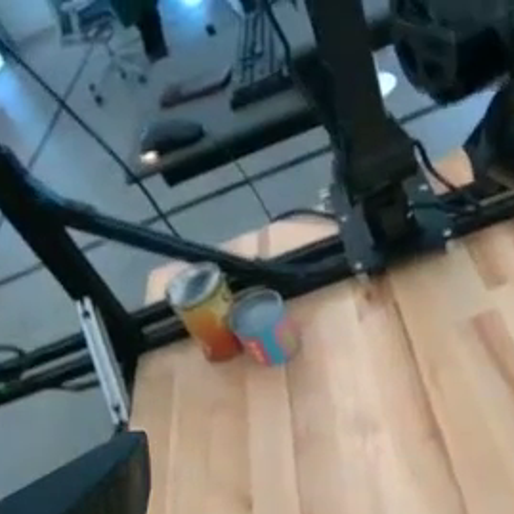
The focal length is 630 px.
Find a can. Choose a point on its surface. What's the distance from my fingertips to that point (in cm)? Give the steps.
Where the fingertips would meet: pixel (350, 453), depth ≈ 10.9 cm
Can: pixel (199, 293), depth ≈ 69.6 cm
Forward = object depth − fingertip depth = 69.6 − 10.9 = 58.7 cm
Right of the fingertips ≈ -11.1 cm
Down from the fingertips ≈ -7.8 cm
Distance = √(forward² + right² + down²) = √(58.7² + (-11.1)² + (-7.8)²) = 60.2 cm
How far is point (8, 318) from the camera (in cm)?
280.3
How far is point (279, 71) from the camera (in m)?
1.078
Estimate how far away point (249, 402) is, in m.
0.671
